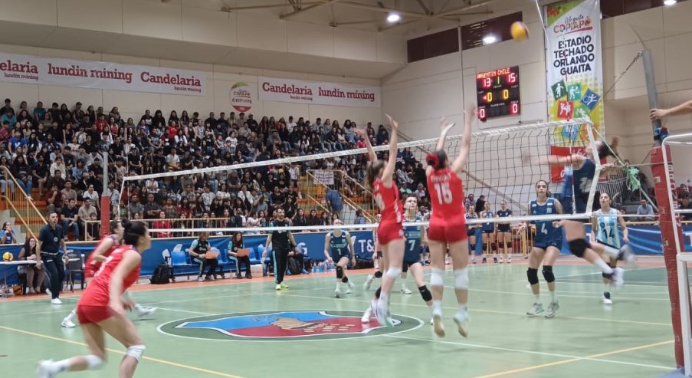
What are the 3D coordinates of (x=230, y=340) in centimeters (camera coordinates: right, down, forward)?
(-150, 196, 1054)

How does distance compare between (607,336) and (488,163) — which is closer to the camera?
(607,336)

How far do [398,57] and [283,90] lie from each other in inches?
226

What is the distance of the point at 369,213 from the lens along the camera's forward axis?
2969 cm

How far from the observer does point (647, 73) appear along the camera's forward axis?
314 inches

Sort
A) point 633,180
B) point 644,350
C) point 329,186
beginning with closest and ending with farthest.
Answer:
point 644,350 < point 633,180 < point 329,186

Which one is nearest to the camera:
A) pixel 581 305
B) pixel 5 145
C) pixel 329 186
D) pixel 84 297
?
pixel 84 297

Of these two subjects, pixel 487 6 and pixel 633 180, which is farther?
pixel 487 6

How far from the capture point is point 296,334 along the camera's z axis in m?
11.0

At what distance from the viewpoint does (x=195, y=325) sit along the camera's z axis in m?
12.3

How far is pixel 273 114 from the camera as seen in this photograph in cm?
3560

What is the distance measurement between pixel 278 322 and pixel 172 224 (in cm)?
1235

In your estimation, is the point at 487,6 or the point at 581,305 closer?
the point at 581,305

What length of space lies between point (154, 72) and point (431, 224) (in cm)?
2519

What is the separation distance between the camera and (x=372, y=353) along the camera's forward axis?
925 cm

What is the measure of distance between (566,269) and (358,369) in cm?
1600

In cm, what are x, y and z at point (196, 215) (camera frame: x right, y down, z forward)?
(-465, 81, 2528)

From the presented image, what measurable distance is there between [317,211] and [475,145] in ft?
27.1

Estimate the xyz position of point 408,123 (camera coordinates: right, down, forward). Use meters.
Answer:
(2.86, -3.01, 38.11)

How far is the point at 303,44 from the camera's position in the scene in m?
34.3

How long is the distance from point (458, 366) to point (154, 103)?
85.5ft

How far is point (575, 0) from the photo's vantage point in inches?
1261

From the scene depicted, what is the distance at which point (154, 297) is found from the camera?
1746 cm
